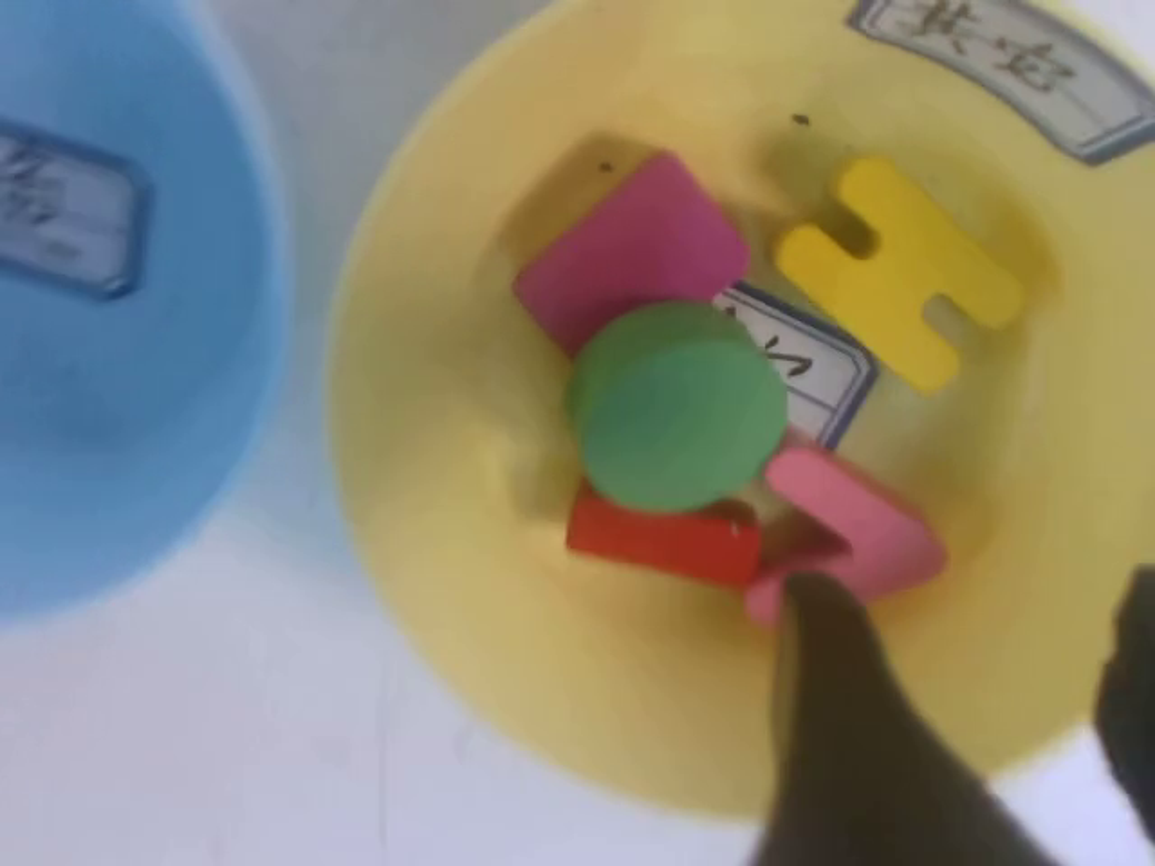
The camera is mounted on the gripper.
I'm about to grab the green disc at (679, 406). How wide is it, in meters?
0.031 meters.
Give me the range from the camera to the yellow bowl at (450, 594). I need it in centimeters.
16.7 centimeters.
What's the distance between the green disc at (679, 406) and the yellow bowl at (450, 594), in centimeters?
4.5 centimeters.
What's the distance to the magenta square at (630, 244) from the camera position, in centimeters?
16.7 centimeters.
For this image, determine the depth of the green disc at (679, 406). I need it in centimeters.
16.3 centimeters.
